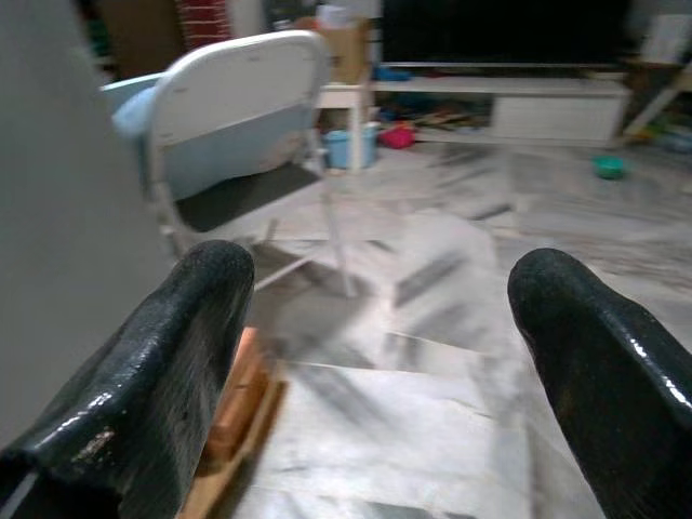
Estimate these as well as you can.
- What depth does the camera see the surface at (443, 336) at? No need to be exact. Don't use digits.
- One thousand one hundred thirty-seven millimetres.
- What is the distance between the camera and the surface at (250, 436)? No need to be exact. Don't use digits.
- Eight hundred seventy millimetres.
- Checking: how far is the surface at (262, 451) from my camera right now? No need to be exact. Don't use digits.
- Nine hundred three millimetres.
- Say the depth of the surface at (287, 364). No need to be exact. Don't use digits.
- One thousand eighty-one millimetres.
- Checking: how far is the surface at (402, 346) from my camera right now? No need to be exact. Don't use digits.
- One thousand one hundred eighteen millimetres.
- Say the depth of the surface at (448, 480). No need to be exact. Don't use digits.
- Eight hundred forty-eight millimetres.
